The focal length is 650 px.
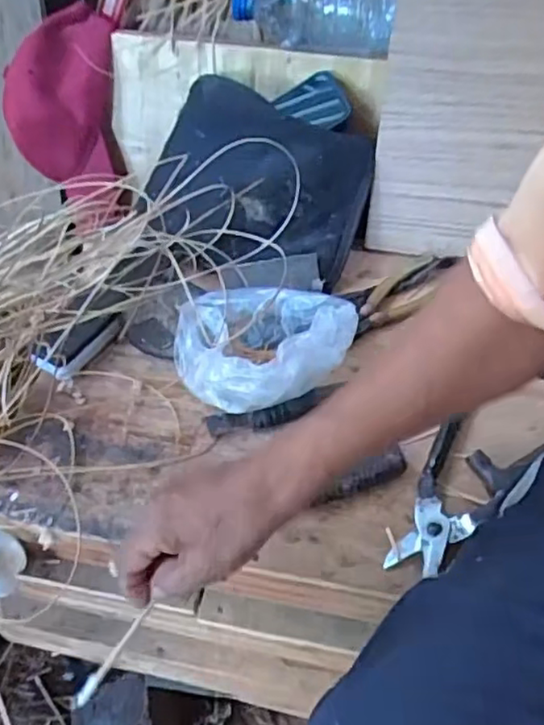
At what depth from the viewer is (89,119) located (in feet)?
2.371

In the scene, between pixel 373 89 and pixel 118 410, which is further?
pixel 373 89

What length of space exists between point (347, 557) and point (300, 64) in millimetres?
502

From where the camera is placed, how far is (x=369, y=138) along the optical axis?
64.3cm

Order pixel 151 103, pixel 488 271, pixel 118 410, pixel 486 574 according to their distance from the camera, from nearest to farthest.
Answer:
pixel 488 271 → pixel 486 574 → pixel 118 410 → pixel 151 103

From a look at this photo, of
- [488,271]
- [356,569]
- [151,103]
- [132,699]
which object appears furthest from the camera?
[151,103]

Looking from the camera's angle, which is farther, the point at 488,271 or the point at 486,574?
the point at 486,574

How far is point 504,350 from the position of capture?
14.23 inches

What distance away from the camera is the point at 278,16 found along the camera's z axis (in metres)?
0.676

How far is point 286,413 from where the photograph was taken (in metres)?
0.550

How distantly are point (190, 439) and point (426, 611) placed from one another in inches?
9.38

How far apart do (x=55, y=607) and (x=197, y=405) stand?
224 mm

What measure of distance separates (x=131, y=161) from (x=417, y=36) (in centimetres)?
36.3

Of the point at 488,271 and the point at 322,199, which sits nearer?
the point at 488,271

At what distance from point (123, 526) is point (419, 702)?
0.250 meters

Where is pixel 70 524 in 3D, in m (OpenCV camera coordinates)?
(-0.159, 0.128, 0.509)

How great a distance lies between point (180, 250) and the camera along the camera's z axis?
669 mm

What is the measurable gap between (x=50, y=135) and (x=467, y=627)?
2.200ft

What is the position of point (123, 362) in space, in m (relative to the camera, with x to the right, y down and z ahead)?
(-0.142, -0.001, 0.615)

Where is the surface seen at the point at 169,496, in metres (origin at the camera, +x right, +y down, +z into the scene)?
(-0.059, 0.078, 0.376)

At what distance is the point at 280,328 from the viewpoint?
24.06 inches

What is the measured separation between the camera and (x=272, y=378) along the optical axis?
52.7 cm

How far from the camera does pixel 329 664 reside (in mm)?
552
